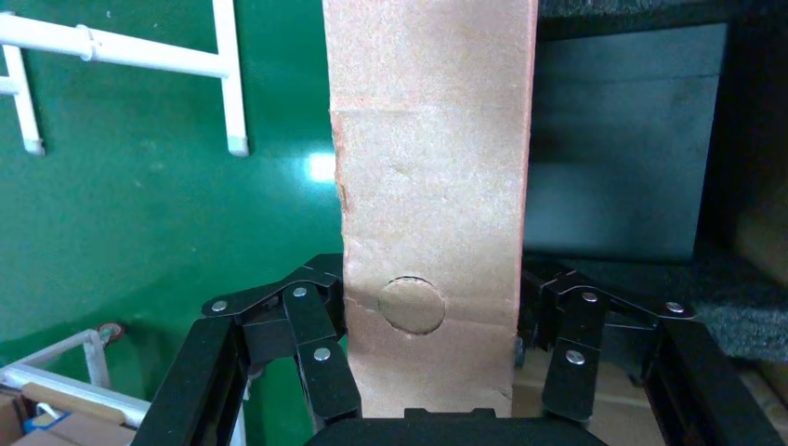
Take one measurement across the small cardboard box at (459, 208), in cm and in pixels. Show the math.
Actual size ≈ 5.3 cm
Edge pixels: (342, 208), (524, 208)
Apparent size = 524 - 342 = 182 px
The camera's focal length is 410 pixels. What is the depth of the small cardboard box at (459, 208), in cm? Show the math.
Depth = focal length × actual size / apparent size = 410 × 5.3 / 182 = 11.9 cm
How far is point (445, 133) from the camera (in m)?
0.112
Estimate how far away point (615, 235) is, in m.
0.393
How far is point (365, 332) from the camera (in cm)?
13.3
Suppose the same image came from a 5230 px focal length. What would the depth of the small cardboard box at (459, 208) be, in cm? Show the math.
Depth = focal length × actual size / apparent size = 5230 × 5.3 / 182 = 152.3 cm
